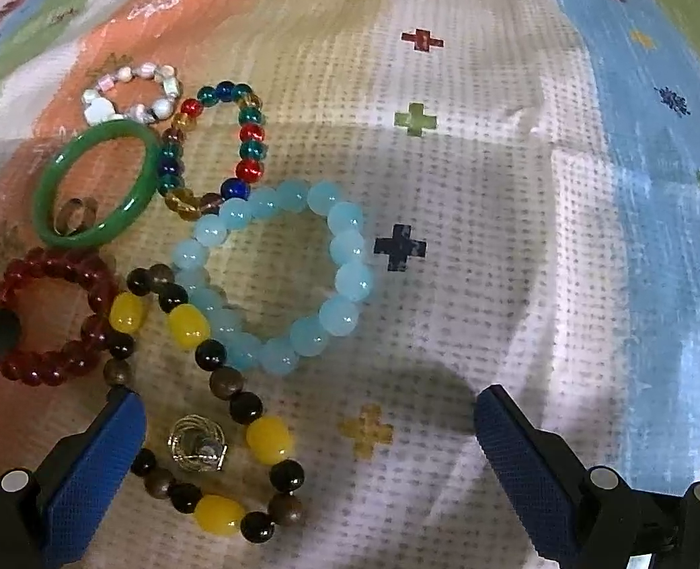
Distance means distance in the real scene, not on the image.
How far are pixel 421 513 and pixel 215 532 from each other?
0.059 m

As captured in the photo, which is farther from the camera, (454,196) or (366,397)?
(454,196)

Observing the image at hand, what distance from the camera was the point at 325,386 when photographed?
4.66 inches

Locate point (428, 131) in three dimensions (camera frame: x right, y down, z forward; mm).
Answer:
(30, -58, 149)

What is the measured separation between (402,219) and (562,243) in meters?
0.056

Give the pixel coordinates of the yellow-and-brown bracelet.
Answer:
(210, 414)

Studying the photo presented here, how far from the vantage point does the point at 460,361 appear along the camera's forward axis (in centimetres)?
11.7

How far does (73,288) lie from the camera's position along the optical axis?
0.459 feet

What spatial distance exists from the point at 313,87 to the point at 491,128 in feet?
0.252

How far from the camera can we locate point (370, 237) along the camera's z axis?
13.4cm

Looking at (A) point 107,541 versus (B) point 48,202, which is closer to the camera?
(A) point 107,541

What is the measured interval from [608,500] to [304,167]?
13.9 cm

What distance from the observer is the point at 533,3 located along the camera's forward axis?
0.601 feet

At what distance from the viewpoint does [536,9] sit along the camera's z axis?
0.593 ft

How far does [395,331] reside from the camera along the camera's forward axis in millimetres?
122

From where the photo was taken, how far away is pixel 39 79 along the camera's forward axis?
0.207 m

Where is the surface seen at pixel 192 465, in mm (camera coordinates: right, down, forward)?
(-47, 56, 111)

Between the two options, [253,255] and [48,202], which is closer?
[253,255]
